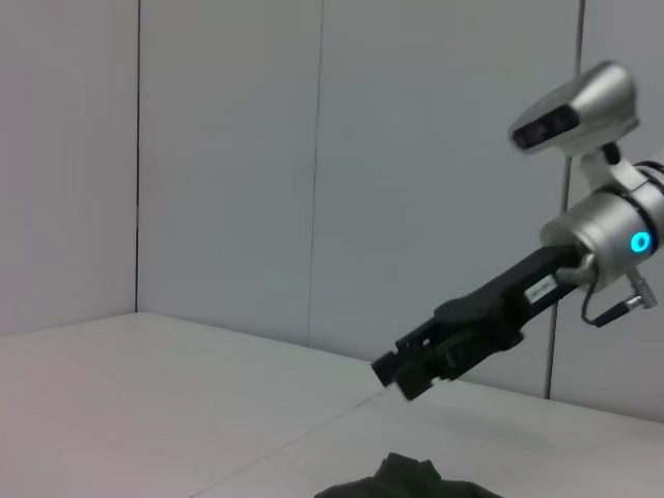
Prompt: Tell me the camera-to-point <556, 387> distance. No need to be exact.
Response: around 813 millimetres

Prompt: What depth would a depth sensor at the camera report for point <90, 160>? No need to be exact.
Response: around 1059 millimetres

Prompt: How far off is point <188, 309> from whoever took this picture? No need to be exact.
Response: around 1117 millimetres

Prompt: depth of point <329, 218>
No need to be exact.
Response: around 964 millimetres

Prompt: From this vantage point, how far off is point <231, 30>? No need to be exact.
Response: around 1030 millimetres

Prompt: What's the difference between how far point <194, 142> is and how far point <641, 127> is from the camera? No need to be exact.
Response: around 340 millimetres

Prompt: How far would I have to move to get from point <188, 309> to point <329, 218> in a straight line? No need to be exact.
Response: around 330 millimetres

